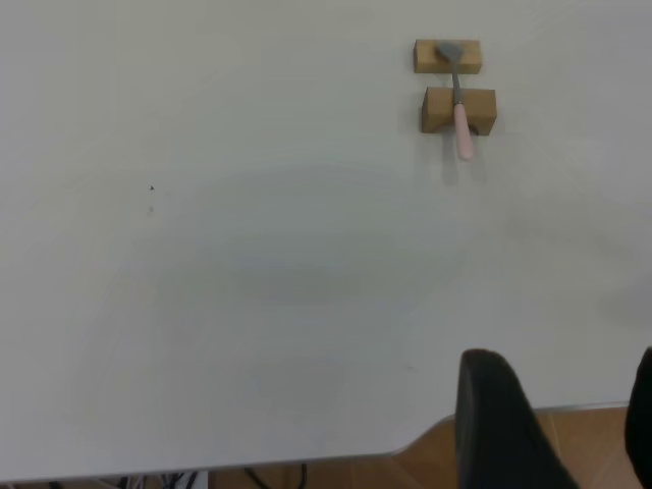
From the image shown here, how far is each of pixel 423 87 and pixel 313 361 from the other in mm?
277

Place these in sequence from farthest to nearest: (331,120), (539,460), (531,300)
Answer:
(331,120) → (531,300) → (539,460)

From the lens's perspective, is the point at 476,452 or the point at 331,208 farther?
the point at 331,208

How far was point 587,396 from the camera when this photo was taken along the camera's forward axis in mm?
463

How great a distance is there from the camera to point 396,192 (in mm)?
531

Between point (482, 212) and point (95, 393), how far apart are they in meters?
0.334

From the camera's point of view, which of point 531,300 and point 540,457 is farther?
point 531,300

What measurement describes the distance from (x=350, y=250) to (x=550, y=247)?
16.4cm

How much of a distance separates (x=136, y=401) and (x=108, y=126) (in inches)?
9.62

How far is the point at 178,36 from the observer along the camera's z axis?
0.594m

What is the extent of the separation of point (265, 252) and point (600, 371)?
0.893 ft

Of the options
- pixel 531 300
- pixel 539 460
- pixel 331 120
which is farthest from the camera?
pixel 331 120

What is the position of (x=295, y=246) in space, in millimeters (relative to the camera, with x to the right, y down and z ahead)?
(-30, -5, 507)

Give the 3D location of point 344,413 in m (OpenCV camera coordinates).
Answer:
(0.009, 0.117, 0.453)

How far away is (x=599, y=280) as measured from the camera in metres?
0.502

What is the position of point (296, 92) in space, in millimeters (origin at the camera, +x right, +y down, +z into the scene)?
(-33, -146, 572)

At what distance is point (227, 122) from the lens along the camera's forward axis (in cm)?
55.5

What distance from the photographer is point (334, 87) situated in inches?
22.65

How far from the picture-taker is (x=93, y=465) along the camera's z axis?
434 mm

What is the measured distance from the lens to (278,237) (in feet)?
1.673

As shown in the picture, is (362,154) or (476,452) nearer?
(476,452)

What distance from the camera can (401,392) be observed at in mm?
460

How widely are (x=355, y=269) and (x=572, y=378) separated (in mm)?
182
